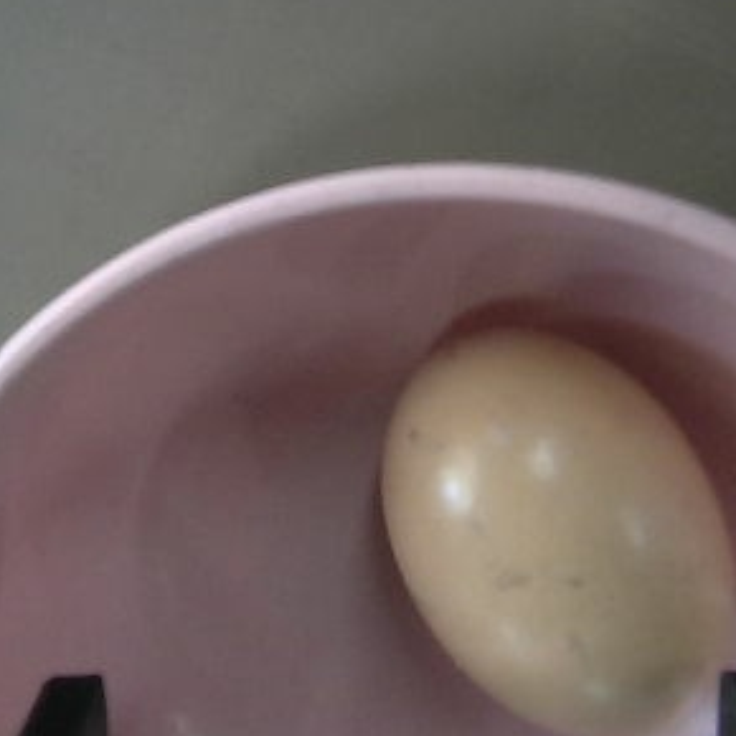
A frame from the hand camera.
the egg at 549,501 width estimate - 0.042 meters
